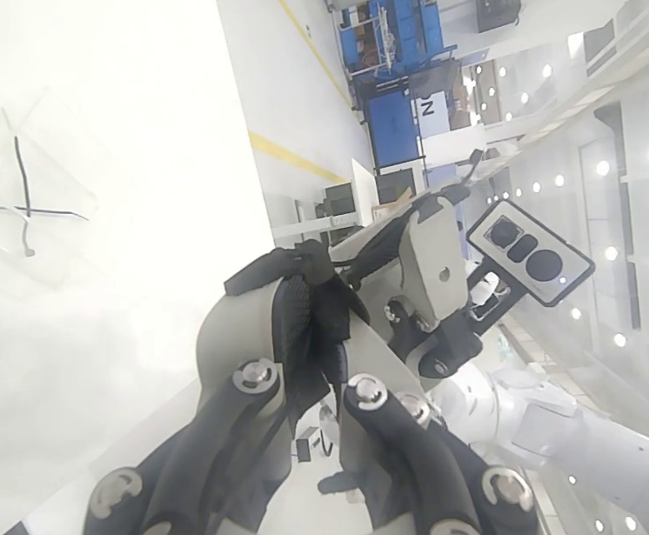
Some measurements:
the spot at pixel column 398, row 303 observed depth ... 16 cm.
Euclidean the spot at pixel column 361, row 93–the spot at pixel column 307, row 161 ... 329 cm.
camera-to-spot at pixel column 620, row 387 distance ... 540 cm.
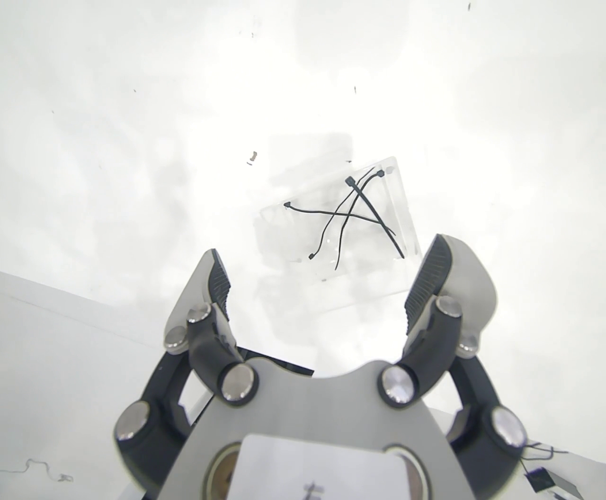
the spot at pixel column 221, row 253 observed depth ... 21 cm.
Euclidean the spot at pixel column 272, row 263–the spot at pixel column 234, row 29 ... 18 cm.
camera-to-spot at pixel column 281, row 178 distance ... 17 cm.
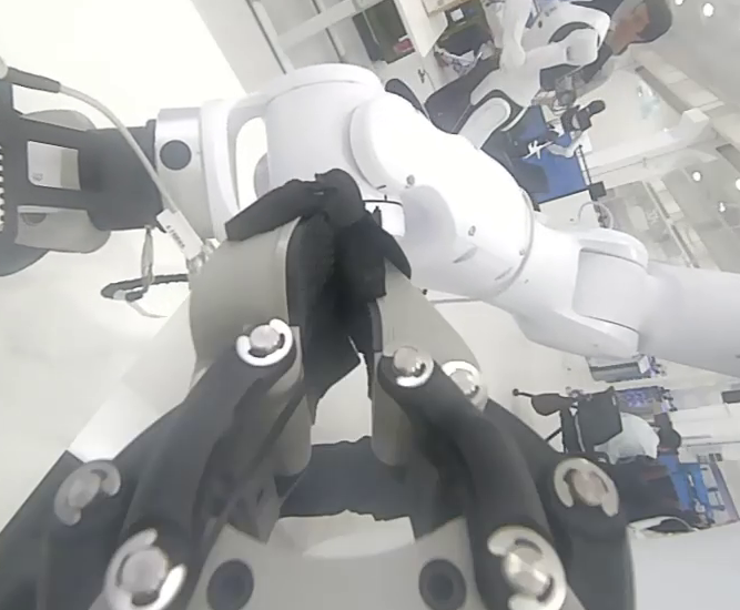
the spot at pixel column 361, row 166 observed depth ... 25 cm.
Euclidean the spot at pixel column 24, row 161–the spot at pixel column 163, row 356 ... 29 cm.
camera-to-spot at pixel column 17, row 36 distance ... 35 cm.
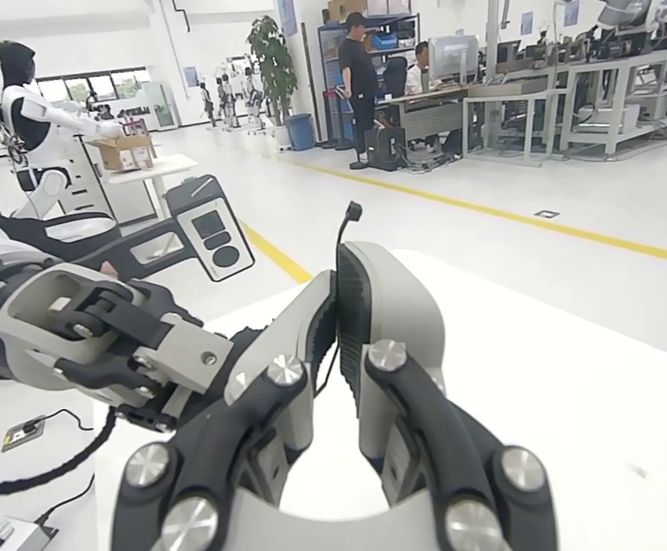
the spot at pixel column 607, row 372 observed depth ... 42 cm.
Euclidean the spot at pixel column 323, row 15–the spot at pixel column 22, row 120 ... 316 cm.
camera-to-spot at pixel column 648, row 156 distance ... 306 cm.
